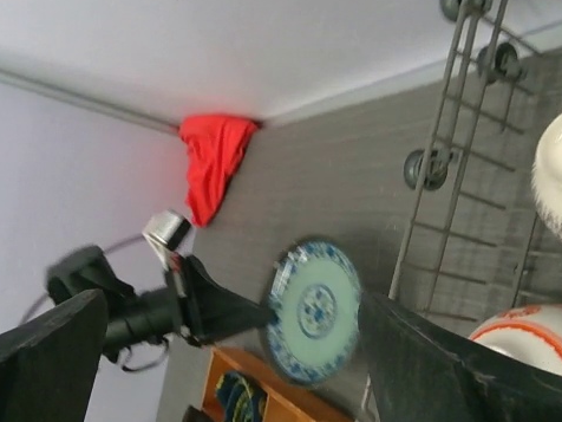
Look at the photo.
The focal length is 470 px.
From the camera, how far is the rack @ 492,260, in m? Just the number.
0.353
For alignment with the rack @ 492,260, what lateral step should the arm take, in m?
right: 0.197
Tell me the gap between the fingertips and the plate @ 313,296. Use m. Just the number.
0.321
